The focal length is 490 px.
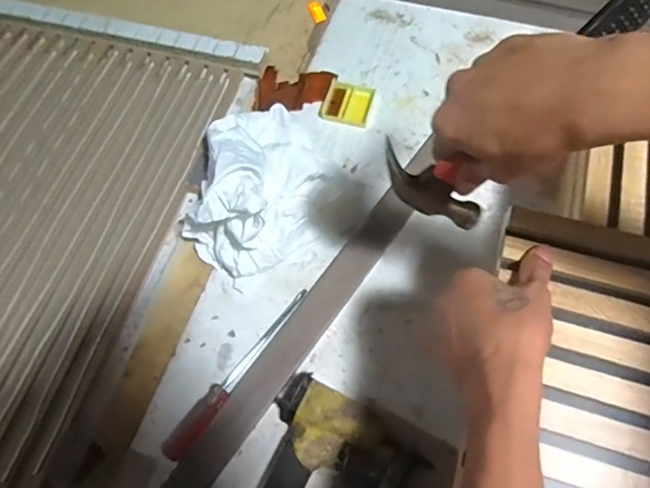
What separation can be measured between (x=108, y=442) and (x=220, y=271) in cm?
21.6

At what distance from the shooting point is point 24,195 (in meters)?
0.62

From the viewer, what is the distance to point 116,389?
0.53 m

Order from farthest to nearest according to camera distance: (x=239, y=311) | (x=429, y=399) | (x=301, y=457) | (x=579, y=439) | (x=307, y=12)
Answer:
(x=307, y=12)
(x=239, y=311)
(x=429, y=399)
(x=301, y=457)
(x=579, y=439)

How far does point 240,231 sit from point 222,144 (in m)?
0.10

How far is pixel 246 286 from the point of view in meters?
0.58

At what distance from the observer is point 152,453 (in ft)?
1.64

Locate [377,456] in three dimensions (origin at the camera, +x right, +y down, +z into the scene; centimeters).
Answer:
(5.0, 20.4, 46.9)

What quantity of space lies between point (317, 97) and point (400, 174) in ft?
1.21

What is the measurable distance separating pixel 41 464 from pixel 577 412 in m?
0.49

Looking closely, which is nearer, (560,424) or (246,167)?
(560,424)

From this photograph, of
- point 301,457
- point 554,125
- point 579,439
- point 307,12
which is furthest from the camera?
point 307,12

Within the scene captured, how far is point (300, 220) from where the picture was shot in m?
0.56

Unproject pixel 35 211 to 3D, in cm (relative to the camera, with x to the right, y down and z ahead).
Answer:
(-36.6, -4.1, 61.6)

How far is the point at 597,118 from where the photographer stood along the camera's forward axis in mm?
232

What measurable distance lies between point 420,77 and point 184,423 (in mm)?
551

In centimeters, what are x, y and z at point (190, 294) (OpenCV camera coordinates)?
(-16.0, 6.1, 58.3)

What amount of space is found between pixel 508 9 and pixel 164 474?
0.79 m

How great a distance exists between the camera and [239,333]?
0.56 metres

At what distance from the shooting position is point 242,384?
52.3 cm

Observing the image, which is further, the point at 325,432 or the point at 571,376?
the point at 325,432

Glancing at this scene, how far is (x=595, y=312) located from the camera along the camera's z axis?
37.6 centimetres

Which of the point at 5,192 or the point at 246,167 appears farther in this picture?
the point at 5,192
